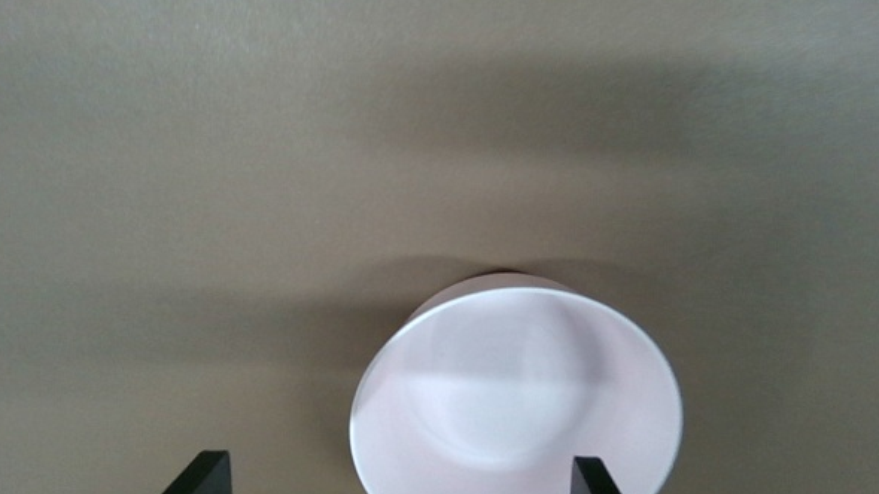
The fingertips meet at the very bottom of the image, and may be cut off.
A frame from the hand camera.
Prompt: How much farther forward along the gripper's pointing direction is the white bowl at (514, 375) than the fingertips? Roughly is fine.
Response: 8 cm

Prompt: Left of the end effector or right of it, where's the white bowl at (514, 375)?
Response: right

